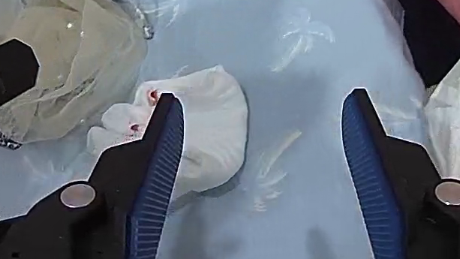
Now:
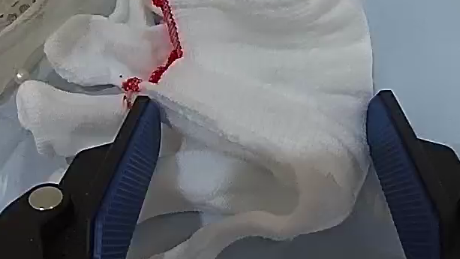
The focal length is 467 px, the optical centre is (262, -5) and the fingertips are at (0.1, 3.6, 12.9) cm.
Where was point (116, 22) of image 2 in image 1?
[134, 106]
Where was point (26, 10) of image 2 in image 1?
[84, 90]
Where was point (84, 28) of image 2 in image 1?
[117, 109]
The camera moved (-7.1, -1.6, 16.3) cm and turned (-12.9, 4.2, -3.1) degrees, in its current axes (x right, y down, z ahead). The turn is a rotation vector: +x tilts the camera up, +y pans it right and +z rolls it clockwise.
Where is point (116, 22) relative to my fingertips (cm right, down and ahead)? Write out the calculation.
Match in image 1: (134, 106)
Lens distortion: too large to triangulate
Depth by eye ≈ 13.8 cm
Right of the camera ≈ -4.5 cm
Down from the camera ≈ 0.8 cm
From the fingertips = (right, down, depth) − fingertips = (-4.5, 0.8, 13.8) − (0.1, 3.6, 12.9) = (-4.6, -2.8, 0.9) cm
Between the fingers? no
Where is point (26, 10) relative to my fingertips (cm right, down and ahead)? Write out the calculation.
Match in image 1: (84, 90)
Lens distortion: too large to triangulate
Depth by eye ≈ 14.9 cm
Right of the camera ≈ -8.3 cm
Down from the camera ≈ 0.5 cm
From the fingertips = (right, down, depth) − fingertips = (-8.3, 0.5, 14.9) − (0.1, 3.6, 12.9) = (-8.4, -3.1, 2.0) cm
Between the fingers? no
